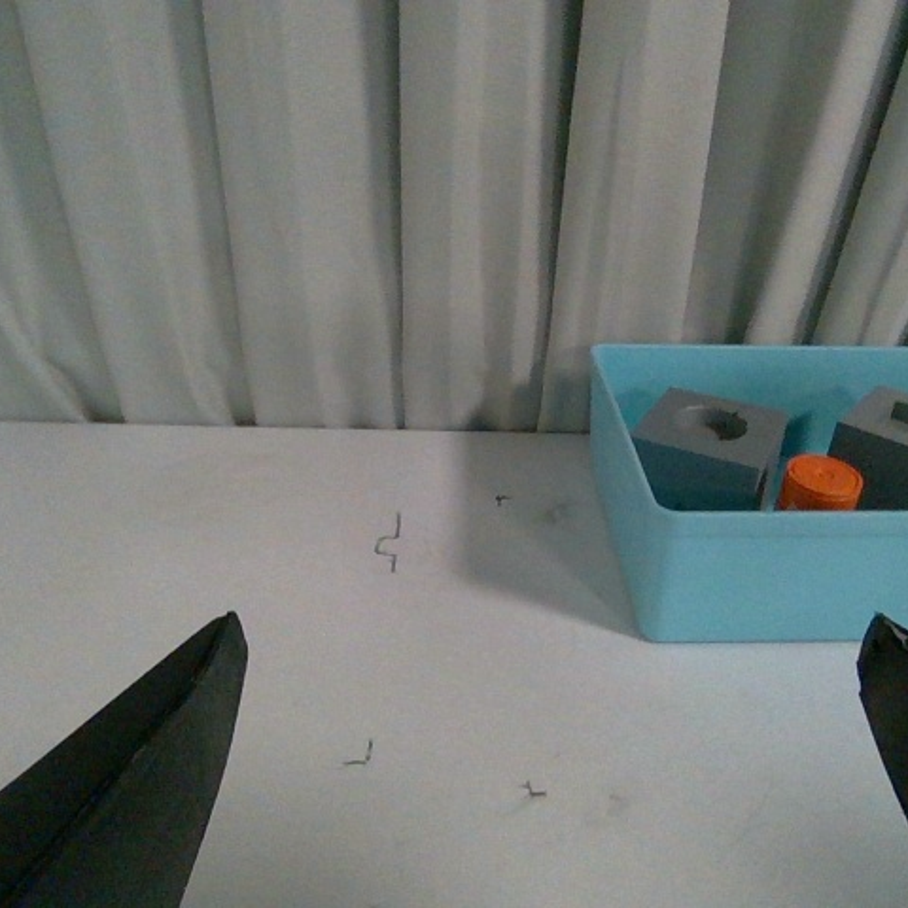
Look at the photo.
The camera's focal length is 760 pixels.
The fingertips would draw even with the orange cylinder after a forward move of 321mm.
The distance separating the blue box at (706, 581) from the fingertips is 351mm.
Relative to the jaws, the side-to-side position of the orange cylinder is 210mm to the right.
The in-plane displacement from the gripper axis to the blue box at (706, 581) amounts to 126mm to the right and 201mm down.
